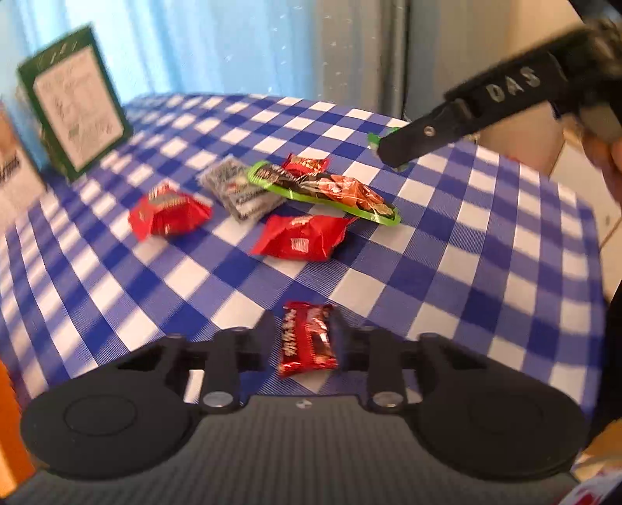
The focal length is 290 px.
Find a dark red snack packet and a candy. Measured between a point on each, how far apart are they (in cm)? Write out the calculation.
Dark red snack packet: at (305, 344), depth ~ 14.2 cm
Candy: at (305, 237), depth ~ 18.4 cm
Difference in the image plane ~ 5.5 cm
Depth difference = 18.4 - 14.2 = 4.2 cm
Straight-line distance = sqrt(difference in the image plane**2 + depth difference**2) = sqrt(5.5**2 + 4.2**2) = 6.9 cm
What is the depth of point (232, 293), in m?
0.191
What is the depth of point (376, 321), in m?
0.169
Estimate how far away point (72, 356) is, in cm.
16.0
